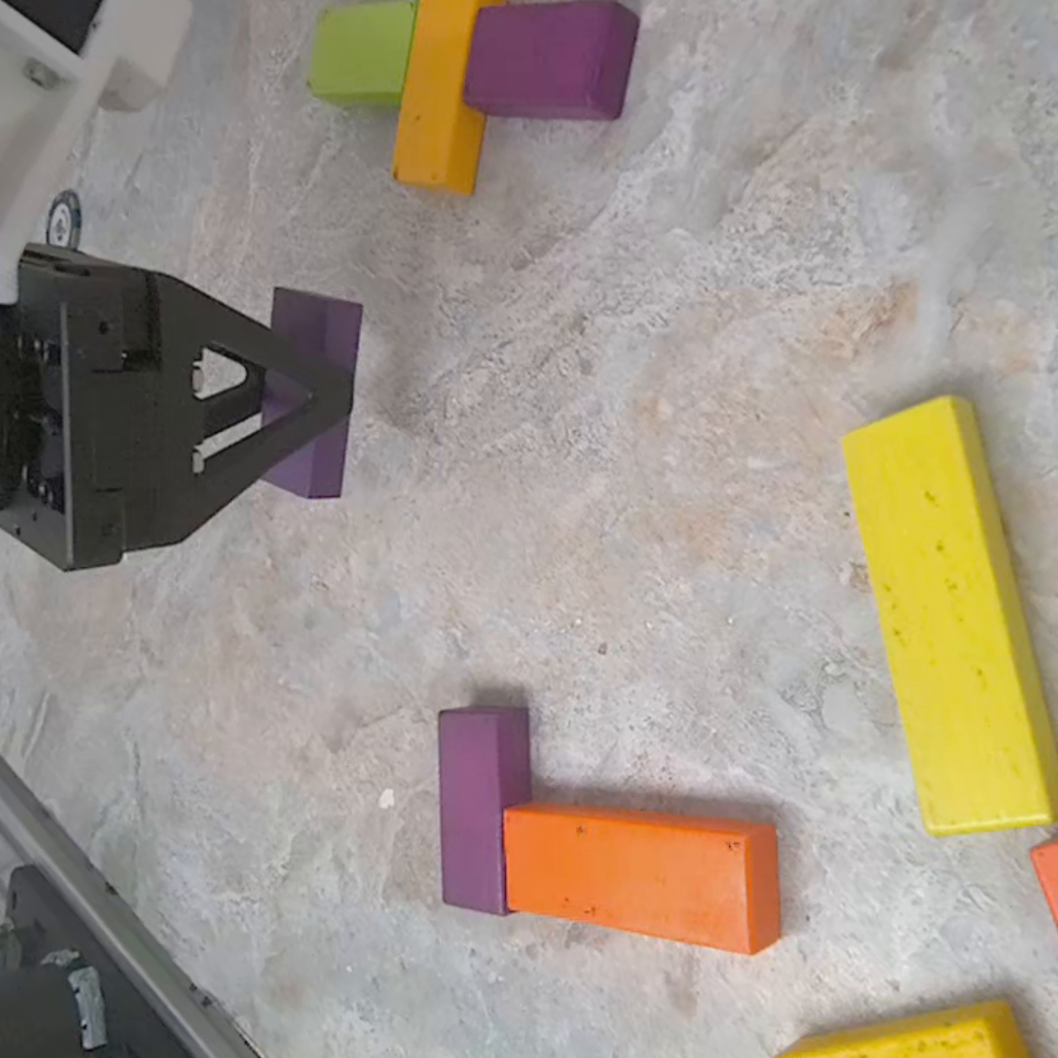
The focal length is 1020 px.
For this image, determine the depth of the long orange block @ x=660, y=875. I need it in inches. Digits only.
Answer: 11.1
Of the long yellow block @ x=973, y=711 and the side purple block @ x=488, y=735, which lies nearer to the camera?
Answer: long yellow block
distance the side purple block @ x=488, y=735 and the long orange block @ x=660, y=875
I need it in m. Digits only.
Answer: 0.075
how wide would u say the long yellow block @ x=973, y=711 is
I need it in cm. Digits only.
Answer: 3.1
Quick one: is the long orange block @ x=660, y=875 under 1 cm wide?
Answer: nope
